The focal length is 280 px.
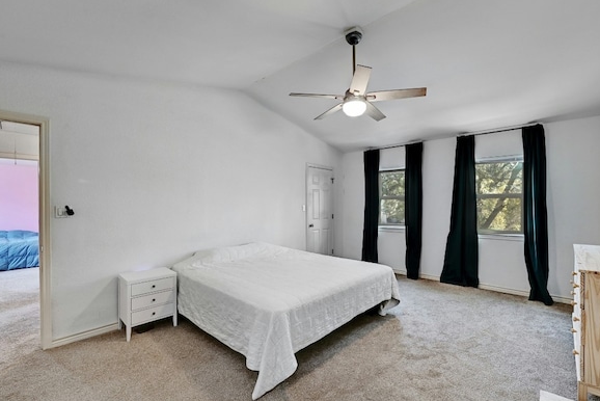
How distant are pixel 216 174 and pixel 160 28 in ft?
6.13

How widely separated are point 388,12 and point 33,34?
8.68ft

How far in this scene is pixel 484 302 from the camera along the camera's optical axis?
3523 millimetres

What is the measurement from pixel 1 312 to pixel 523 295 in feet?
21.9

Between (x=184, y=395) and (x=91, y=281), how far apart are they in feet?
5.45

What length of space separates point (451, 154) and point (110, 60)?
461 cm

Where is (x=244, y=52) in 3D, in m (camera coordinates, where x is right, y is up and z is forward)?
(-0.53, 1.42, 2.73)

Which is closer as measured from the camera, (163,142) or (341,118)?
(163,142)

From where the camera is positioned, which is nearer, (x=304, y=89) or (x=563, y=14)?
(x=563, y=14)

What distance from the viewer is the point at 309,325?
7.24 feet

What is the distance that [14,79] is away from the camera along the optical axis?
2456 millimetres

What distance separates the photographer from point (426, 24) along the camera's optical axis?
7.59ft

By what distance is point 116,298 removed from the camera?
2.93 metres

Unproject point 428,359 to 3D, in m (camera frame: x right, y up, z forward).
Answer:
(1.09, -1.35, 2.26)

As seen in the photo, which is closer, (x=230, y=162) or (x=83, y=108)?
(x=83, y=108)

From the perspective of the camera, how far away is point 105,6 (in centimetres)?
187

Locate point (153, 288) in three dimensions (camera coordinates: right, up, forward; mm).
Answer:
(-1486, -895, 2811)

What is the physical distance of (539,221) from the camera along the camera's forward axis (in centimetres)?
356

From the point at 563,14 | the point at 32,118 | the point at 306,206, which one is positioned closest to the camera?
the point at 563,14

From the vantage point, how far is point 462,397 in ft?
5.93

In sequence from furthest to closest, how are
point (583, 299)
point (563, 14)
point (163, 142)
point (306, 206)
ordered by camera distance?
point (306, 206) > point (163, 142) > point (563, 14) > point (583, 299)

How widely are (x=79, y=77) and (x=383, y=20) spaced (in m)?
2.88

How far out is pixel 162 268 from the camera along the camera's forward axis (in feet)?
10.4
